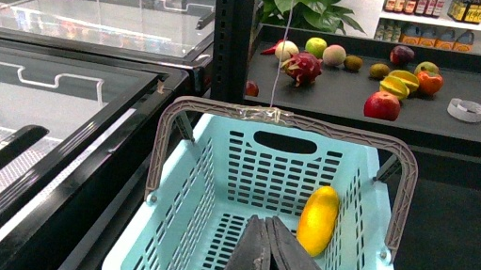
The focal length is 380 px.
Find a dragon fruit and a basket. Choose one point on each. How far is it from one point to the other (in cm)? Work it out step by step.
Dragon fruit: pixel (303, 67), depth: about 121.4 cm
Basket: pixel (226, 176), depth: about 71.0 cm
Difference in the image plane: about 41.3 cm
Depth difference = 121.4 - 71.0 = 50.4 cm
Total distance = sqrt(difference in the image plane^2 + depth difference^2) = sqrt(41.3^2 + 50.4^2) = 65.2 cm
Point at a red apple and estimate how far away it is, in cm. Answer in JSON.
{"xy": [382, 105], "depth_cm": 104.5}
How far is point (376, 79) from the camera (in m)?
1.357
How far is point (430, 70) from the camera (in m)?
1.305
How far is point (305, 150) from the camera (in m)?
0.650
